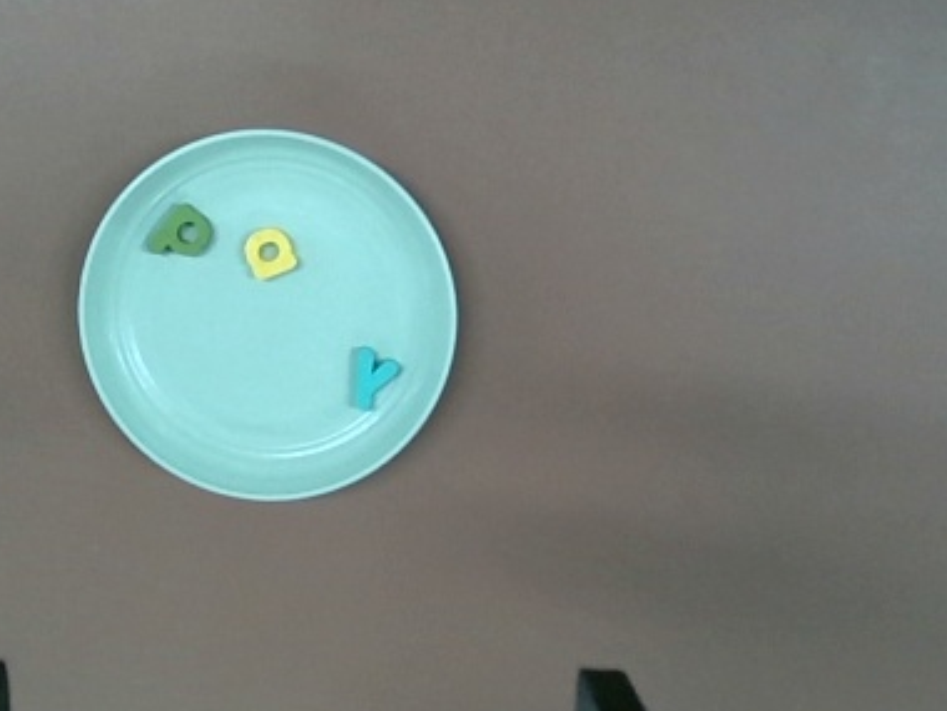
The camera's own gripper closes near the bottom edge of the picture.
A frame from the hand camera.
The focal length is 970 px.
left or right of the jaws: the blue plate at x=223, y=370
left

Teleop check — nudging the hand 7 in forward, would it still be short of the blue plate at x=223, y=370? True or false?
True

